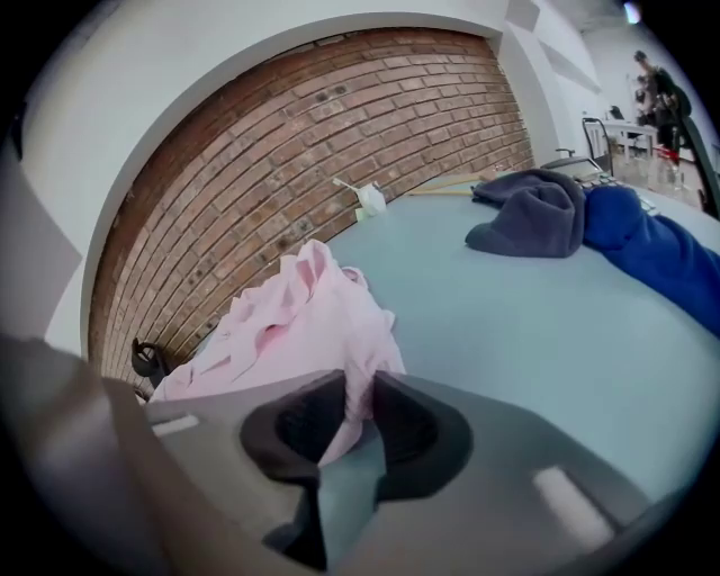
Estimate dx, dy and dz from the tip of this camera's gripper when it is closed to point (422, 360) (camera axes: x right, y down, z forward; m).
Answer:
(0.050, 0.000, 0.006)

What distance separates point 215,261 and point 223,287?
0.343ft

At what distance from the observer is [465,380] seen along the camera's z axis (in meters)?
0.087

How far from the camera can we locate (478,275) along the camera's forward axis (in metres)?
0.140

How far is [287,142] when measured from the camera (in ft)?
1.368

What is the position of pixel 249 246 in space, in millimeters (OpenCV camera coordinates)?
(-396, -141, 522)

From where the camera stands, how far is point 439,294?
15.0 cm

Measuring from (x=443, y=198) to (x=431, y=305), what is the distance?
1.031 feet

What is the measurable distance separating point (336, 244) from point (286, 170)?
0.305m

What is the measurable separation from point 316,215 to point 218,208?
0.343m

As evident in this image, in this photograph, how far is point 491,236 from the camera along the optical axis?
143mm

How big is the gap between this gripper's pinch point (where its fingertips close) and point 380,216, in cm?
45.8

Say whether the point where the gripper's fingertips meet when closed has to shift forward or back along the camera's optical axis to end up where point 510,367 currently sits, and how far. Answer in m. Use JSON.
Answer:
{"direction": "back", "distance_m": 0.030}

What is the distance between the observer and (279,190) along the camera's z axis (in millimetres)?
478

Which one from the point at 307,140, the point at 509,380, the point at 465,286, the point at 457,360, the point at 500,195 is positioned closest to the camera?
the point at 509,380

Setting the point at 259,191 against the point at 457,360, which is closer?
the point at 457,360

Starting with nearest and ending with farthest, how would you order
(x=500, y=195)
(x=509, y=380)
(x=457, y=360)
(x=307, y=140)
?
(x=509, y=380), (x=457, y=360), (x=500, y=195), (x=307, y=140)

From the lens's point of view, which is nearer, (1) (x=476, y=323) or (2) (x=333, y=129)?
(1) (x=476, y=323)

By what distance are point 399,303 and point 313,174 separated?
1.755 feet

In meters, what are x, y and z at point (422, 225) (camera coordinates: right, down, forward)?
(0.108, -0.111, 0.285)

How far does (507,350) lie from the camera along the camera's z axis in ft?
0.275

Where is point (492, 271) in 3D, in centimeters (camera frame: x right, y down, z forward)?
(11.9, -1.4, 13.3)

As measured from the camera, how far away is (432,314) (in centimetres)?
13.8

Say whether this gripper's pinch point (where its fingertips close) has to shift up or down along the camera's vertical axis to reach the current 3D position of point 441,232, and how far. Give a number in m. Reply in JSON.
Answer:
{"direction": "up", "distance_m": 0.135}

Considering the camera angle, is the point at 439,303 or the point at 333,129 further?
the point at 333,129

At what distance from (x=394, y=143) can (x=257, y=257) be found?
0.637 meters

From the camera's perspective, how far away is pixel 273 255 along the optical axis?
559mm
